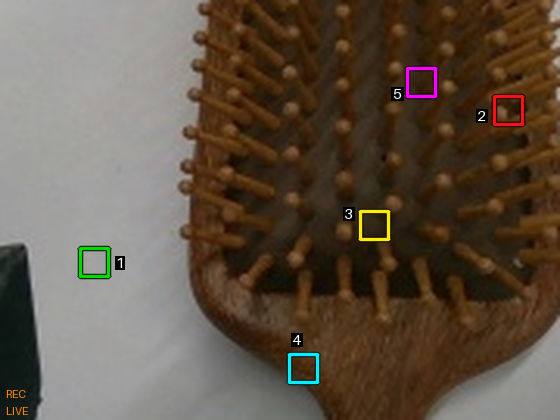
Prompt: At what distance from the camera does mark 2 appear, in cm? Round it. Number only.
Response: 15

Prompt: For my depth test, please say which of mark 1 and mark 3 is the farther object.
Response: mark 1

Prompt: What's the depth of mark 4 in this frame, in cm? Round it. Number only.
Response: 14

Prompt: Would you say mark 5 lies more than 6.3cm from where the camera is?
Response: yep

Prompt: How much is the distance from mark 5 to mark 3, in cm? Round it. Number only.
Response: 3

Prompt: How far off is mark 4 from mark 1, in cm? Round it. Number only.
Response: 6

